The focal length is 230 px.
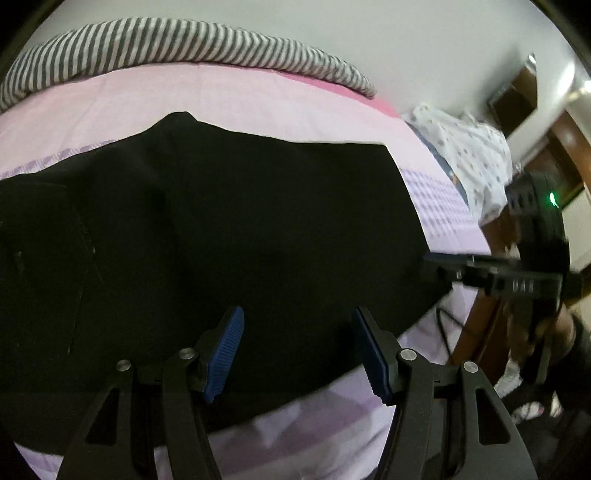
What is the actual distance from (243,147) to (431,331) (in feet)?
0.822

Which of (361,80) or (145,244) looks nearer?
(145,244)

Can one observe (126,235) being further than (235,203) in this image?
No

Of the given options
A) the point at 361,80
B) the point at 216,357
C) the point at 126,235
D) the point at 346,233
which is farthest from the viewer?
the point at 361,80

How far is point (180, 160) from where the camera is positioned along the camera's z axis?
5.56 inches

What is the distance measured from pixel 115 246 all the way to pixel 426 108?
3.848ft

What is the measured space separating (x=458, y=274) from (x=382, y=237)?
0.257 feet

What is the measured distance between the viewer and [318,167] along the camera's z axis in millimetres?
204

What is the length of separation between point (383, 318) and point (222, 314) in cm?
11.9

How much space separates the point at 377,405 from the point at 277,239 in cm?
14.0

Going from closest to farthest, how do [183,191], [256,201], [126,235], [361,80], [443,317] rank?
[126,235] < [183,191] < [256,201] < [443,317] < [361,80]

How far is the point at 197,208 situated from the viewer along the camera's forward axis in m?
0.134

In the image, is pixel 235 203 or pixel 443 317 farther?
pixel 443 317

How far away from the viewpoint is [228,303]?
0.120 meters

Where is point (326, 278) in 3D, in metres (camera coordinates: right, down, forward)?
(0.021, 0.020, 0.157)

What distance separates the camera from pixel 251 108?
9.84 inches

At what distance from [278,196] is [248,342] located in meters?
0.105

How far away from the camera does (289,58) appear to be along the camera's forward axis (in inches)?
13.73

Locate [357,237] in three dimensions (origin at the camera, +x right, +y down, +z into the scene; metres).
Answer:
(0.051, -0.010, 0.187)

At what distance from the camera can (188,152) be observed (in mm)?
147

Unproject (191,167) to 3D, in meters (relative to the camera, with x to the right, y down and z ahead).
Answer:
(-0.076, -0.059, 0.143)

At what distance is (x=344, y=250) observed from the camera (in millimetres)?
175

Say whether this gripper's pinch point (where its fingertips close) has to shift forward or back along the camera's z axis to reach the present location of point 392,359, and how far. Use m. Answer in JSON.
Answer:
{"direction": "back", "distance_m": 0.057}

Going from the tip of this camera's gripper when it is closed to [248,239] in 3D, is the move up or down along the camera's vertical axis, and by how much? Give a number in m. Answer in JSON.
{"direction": "up", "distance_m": 0.041}

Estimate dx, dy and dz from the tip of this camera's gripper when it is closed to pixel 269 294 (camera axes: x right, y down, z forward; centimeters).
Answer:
(-1.6, -0.8, 0.3)

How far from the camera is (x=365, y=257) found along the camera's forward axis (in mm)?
181

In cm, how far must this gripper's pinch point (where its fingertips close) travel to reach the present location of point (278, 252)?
3.8
